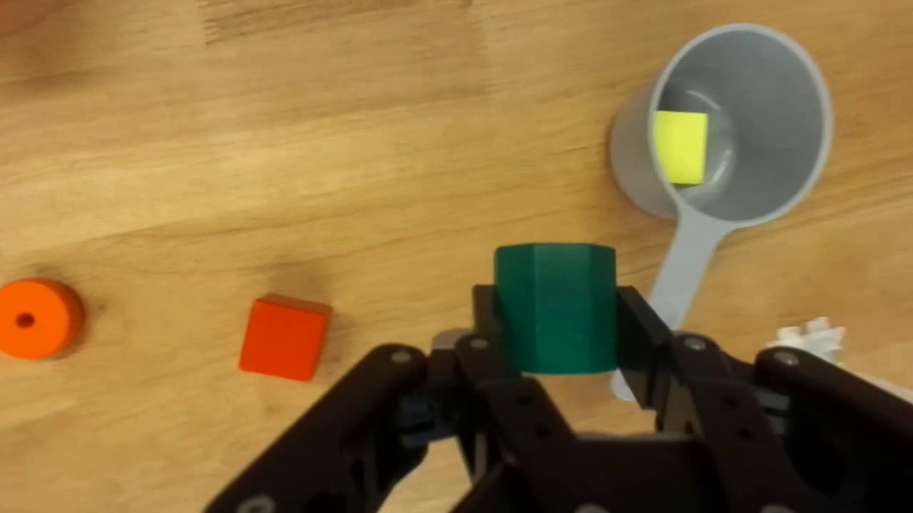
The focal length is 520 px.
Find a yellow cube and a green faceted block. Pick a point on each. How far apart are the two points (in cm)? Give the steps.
Yellow cube: pixel (680, 127), depth ≈ 24.6 cm
Green faceted block: pixel (553, 276), depth ≈ 15.1 cm
Difference across the image ≈ 10.2 cm
Depth difference = 24.6 − 15.1 = 9.5 cm
Total distance = √(difference across the image² + depth difference²) = √(10.2² + 9.5²) = 13.9 cm
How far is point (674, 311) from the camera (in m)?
0.229
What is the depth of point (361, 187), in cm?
26.2
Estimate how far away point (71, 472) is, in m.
0.251
